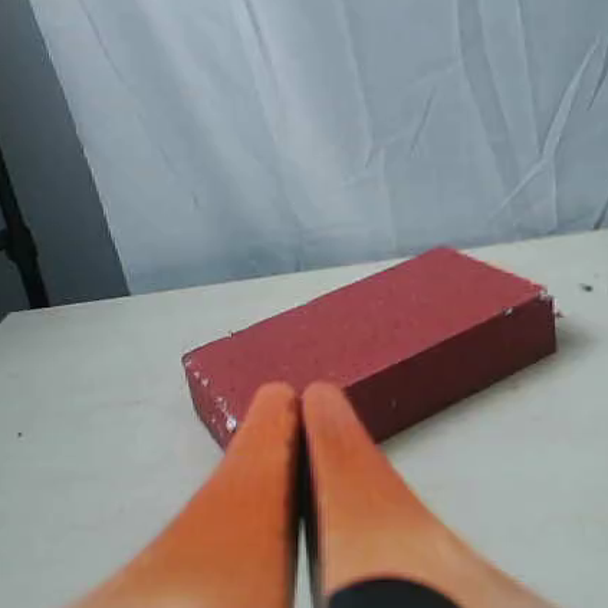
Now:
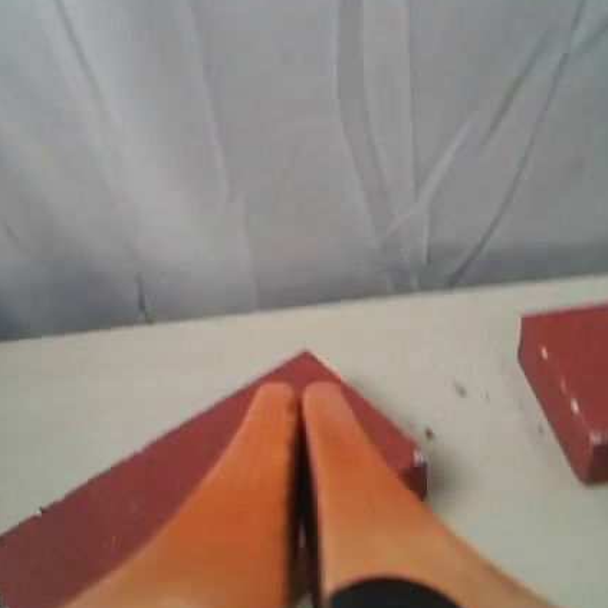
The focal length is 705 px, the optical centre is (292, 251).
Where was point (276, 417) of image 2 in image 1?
on the gripper
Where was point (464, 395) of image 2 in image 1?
[590, 290]
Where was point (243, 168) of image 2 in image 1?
[384, 130]
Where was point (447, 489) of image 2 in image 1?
[572, 345]
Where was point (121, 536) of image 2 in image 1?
[292, 342]
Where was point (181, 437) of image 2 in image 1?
[338, 296]
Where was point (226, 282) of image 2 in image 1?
[370, 243]
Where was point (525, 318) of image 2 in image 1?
out of view
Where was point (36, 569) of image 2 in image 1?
[226, 360]
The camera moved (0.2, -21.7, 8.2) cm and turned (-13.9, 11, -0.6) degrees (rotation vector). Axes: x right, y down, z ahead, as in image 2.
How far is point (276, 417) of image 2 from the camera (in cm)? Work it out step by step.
In image 1: it moves with the camera, so can't triangulate
Estimated depth ≈ 10.1 cm
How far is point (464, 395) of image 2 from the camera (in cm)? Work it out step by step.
In image 1: (590, 290)
Lens distortion: small
Without the rotation = (590, 290) rotated by (13.9, -11, 0.6) degrees = (444, 122)
Shift in y = 122 - 395 = -273 px
Pixels from centre = 122 - 251 = -129 px
Depth = (focal length × move down - pixels from centre × move ahead) / shift = (705 × (-21.7) - (-129) × 8.2) / (-273) = (-15298.5 - (-1057.8)) / (-273) = -14240.7 / (-273) = 52.2 cm
